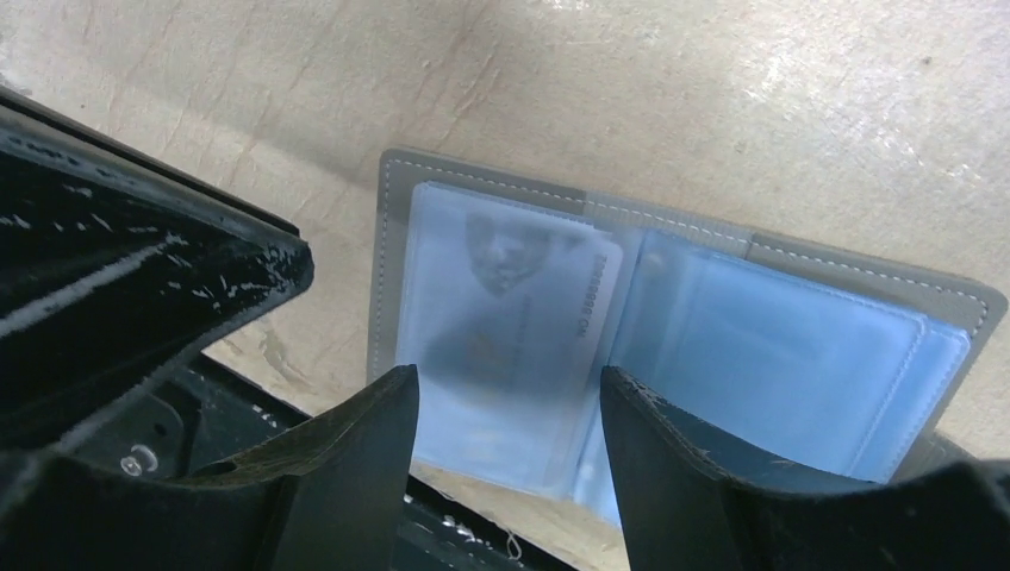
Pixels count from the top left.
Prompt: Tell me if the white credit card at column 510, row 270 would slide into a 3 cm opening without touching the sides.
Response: nope

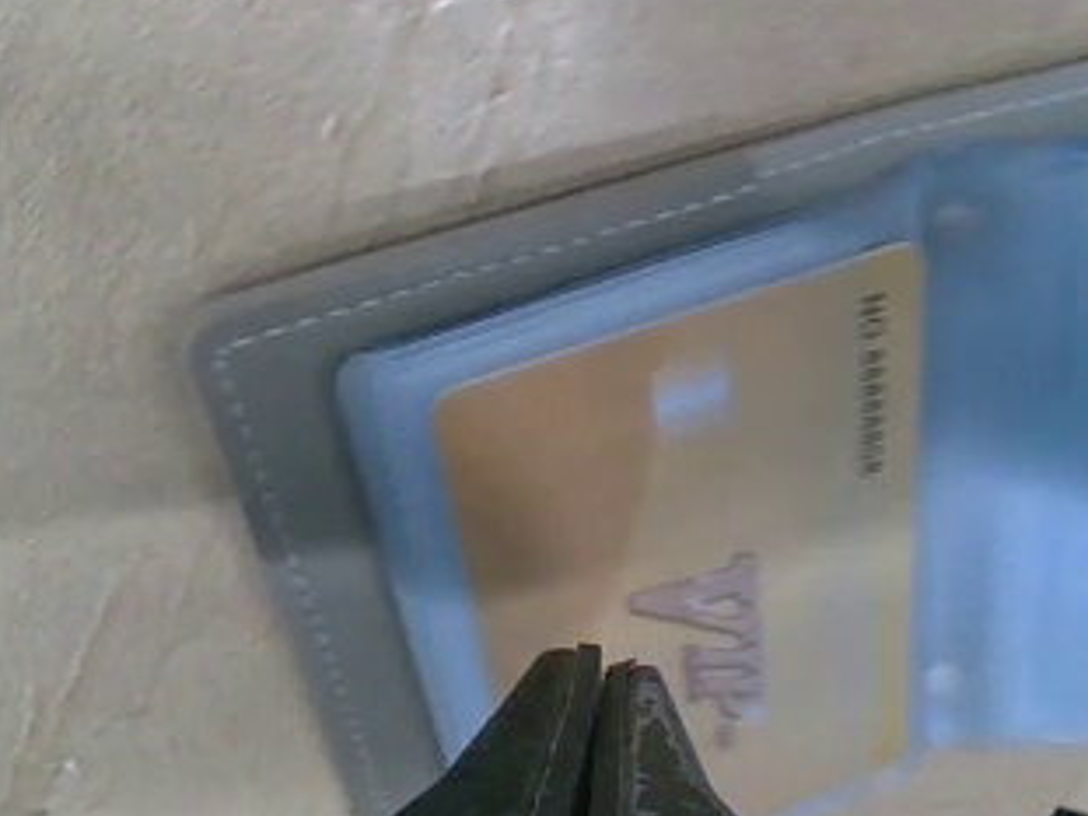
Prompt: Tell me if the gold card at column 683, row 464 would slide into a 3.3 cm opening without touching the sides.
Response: nope

